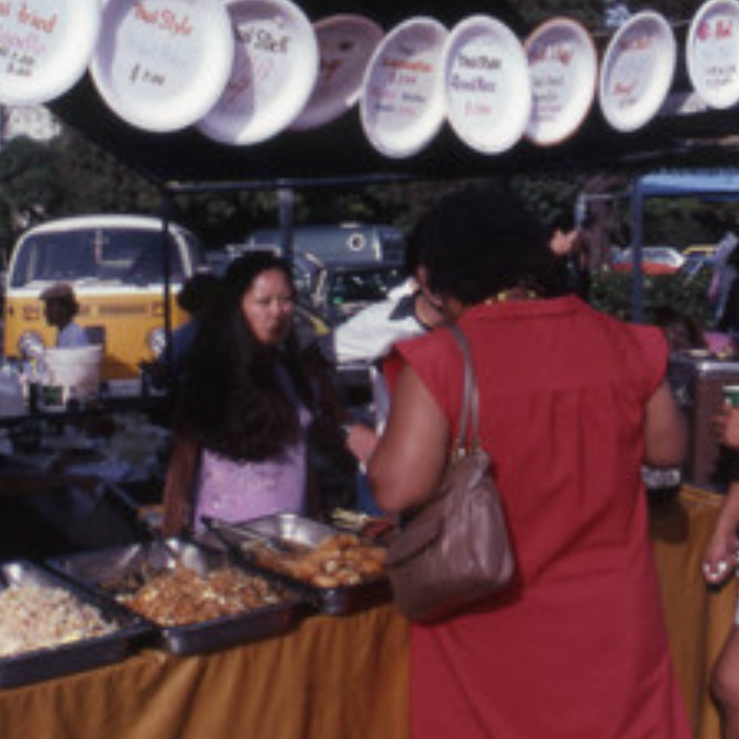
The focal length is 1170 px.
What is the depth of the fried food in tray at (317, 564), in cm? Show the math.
Edge pixels: (256, 562), (385, 554)
Physical span ≈ 32.1 cm
Span in the image = √((385 − 256)² + (562 − 554)²) = 129 px
Depth = focal length × physical span ÷ span in the image = 1170 × 32.1 ÷ 129 = 291.1 cm
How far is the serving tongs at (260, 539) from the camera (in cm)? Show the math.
Edge pixels: (202, 534), (307, 523)
Physical span ≈ 28.8 cm
Span in the image = √((307 − 202)² + (534 − 523)²) = 106 px
Depth = focal length × physical span ÷ span in the image = 1170 × 28.8 ÷ 106 = 317.9 cm
